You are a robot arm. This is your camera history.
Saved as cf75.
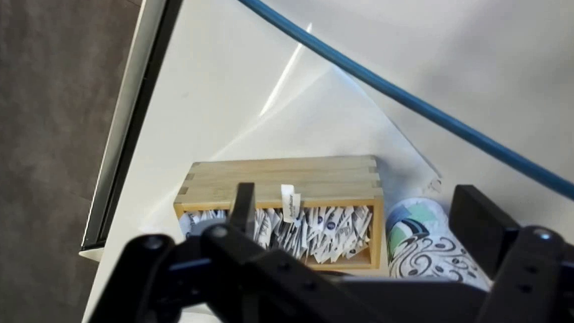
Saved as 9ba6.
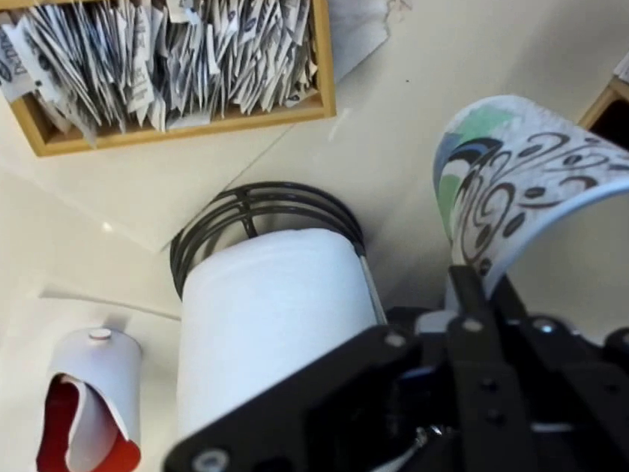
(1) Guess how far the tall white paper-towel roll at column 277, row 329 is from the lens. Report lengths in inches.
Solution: Measured from the camera, the tall white paper-towel roll at column 277, row 329 is 13.9 inches away.
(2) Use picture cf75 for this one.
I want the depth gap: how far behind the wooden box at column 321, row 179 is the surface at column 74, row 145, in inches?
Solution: The depth offset of the surface at column 74, row 145 relative to the wooden box at column 321, row 179 is 46.1 inches.
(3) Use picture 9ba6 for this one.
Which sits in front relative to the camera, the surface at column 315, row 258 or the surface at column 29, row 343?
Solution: Between the surface at column 315, row 258 and the surface at column 29, row 343, the one closer to the camera is the surface at column 315, row 258.
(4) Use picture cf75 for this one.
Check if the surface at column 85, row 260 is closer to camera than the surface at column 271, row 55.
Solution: No.
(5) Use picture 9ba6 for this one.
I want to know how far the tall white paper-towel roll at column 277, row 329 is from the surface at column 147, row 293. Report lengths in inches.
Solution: The actual distance between the tall white paper-towel roll at column 277, row 329 and the surface at column 147, row 293 is close to 7.6 inches.
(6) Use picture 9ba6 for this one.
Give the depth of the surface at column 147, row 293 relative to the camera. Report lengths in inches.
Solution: The camera sees the surface at column 147, row 293 at a depth of 19.7 inches.
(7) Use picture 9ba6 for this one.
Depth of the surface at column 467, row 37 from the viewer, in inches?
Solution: From where the picture was taken, the surface at column 467, row 37 is about 15.3 inches away.
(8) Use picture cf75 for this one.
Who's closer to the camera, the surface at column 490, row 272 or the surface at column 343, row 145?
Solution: Between the surface at column 490, row 272 and the surface at column 343, row 145, the lens is nearest to the surface at column 490, row 272.
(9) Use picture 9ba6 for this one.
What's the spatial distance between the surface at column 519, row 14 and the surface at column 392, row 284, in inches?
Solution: As the crow flies, the surface at column 519, row 14 to the surface at column 392, row 284 is 10.6 inches.
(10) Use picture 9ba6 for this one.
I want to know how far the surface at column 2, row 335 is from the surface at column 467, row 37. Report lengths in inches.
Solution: A straight line from the surface at column 2, row 335 to the surface at column 467, row 37 would be 18.0 inches long.
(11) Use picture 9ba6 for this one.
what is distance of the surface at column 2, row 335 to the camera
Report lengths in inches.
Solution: From the lens, the surface at column 2, row 335 is about 20.0 inches away.
